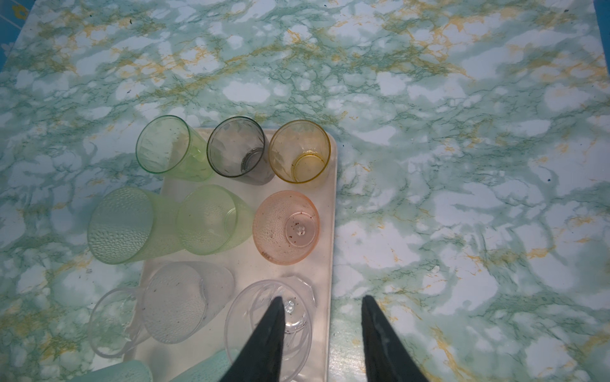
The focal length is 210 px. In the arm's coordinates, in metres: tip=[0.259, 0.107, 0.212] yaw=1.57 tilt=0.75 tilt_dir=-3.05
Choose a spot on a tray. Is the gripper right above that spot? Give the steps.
Tray: at (168, 360)
Going straight down, the gripper lands at: (332, 269)
Gap right in the image ~ -0.221 m
Gap up in the image ~ -0.106 m
Image right, in the arm's axes = (cos(yaw), sin(yaw)) = (cos(1.57), sin(1.57)) = (0.001, 1.000)
Image up, in the arm's axes = (-sin(yaw), cos(yaw)) = (-1.000, 0.001)
Move = gap right * image right + gap up * image up = -0.221 * (0.001, 1.000) + (-0.106) * (-1.000, 0.001) = (0.106, -0.221) m
Goal = tip + move = (0.259, 0.107) + (0.106, -0.221) = (0.365, -0.114) m
Distance to move = sqrt(0.106**2 + (-0.221)**2) = 0.245 m
Lined up (within 0.02 m)? 0.245 >= 0.02, so no
